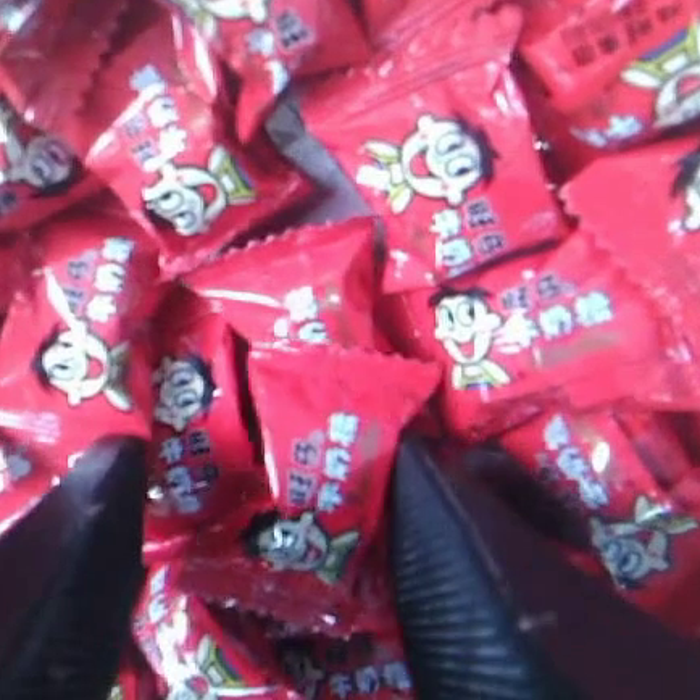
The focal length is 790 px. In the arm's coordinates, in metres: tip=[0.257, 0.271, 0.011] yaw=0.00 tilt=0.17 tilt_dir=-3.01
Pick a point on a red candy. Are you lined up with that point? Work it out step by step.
Red candy: at (65, 384)
Going straight down, the gripper lands at: (268, 489)
Error right in the image ~ -0.029 m
Error up in the image ~ 0.017 m
Image right, in the arm's axes = (cos(yaw), sin(yaw)) = (cos(0.00), sin(0.00)) = (1.000, 0.000)
Image up, in the arm's axes = (-sin(yaw), cos(yaw)) = (0.000, 1.000)
Move = error right * image right + error up * image up = -0.029 * (1.000, 0.000) + 0.017 * (0.000, 1.000) = (-0.029, 0.017) m
Target = tip + move = (0.257, 0.271) + (-0.029, 0.017) = (0.228, 0.288) m
Distance to move = sqrt((-0.029)**2 + 0.017**2) = 0.034 m
Lined up (within 0.02 m)? 0.034 >= 0.02, so no
